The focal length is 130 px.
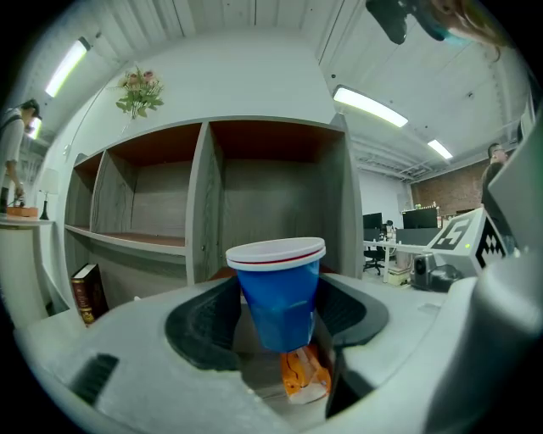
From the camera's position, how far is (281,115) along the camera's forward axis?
1.075 ft

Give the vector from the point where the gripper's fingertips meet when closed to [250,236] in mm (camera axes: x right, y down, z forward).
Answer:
(-61, -6, 188)

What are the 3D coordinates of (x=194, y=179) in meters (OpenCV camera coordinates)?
(-0.115, -0.054, 0.166)

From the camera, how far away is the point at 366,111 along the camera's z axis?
1447 mm

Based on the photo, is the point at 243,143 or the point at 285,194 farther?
the point at 285,194

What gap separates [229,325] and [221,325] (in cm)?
1.0

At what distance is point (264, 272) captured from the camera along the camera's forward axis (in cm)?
6.2

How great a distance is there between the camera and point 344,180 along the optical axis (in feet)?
0.706

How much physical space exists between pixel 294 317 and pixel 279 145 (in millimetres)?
288

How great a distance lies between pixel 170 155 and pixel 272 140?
26.5 cm

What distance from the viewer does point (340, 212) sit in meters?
0.231

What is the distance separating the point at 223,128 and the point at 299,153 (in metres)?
0.178

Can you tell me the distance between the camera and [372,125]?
1713 millimetres

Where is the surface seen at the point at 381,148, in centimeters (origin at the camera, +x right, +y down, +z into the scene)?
(250.8, -157.2, 224.1)

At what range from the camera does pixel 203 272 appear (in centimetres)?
18.4

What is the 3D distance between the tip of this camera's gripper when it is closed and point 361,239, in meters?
0.153

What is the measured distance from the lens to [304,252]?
0.064m

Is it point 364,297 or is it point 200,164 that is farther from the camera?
point 200,164

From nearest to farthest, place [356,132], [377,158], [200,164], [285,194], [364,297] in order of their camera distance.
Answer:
[364,297] < [200,164] < [285,194] < [356,132] < [377,158]

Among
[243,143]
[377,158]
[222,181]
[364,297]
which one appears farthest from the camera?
[377,158]

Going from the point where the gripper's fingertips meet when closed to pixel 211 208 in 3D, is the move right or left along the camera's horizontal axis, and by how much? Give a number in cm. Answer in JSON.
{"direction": "left", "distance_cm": 12.5}

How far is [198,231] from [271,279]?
0.534ft

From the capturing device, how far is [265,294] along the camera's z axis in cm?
6.5

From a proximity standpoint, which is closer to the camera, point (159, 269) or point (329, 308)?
point (329, 308)

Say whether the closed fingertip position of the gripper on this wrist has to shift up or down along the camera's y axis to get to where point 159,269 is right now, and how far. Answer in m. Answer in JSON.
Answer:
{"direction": "down", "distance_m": 0.090}

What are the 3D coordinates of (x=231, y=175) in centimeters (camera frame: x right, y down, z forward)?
(-10.6, -10.3, 30.8)

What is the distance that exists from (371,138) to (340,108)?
115.2 cm
